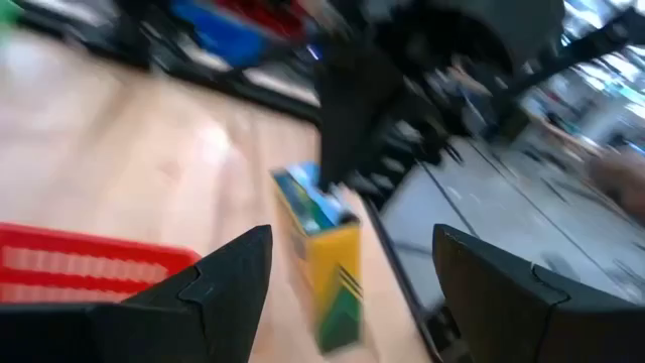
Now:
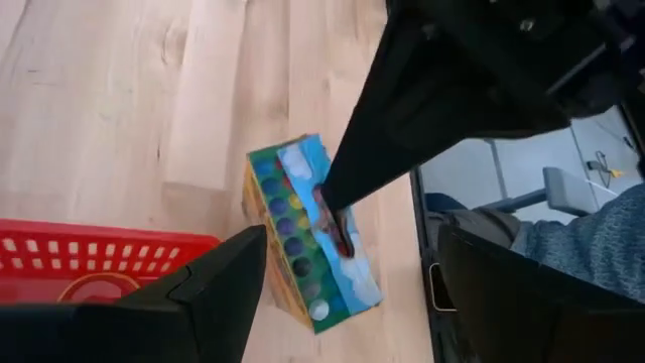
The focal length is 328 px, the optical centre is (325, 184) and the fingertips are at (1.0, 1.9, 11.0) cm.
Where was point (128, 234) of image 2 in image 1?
[127, 243]
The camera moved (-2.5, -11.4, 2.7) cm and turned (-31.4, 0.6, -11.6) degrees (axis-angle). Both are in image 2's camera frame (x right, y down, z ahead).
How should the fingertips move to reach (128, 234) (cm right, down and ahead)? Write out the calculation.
Match in image 1: (127, 243)
Lens distortion: small
Corrected for the turn = (127, 243) rotated by (31.4, -0.6, 11.6) degrees = (115, 10)
Disparity in y = 10 - 234 = -224 px
Pixels from centre = 10 - 184 = -174 px
Depth = (focal length * move down - pixels from centre * move ahead) / disparity = (328 * (-11.4) - (-174) * 2.7) / (-224) = (-3739.2 - (-469.8)) / (-224) = -3269.4 / (-224) = 14.6 cm
Right of the camera ~ -8.9 cm
Down from the camera ~ 2.3 cm
From the fingertips = (right, down, depth) - fingertips = (-8.9, 2.3, 14.6) - (1.0, 1.9, 11.0) = (-9.9, 0.4, 3.6) cm
Is that point where the fingertips would close? no
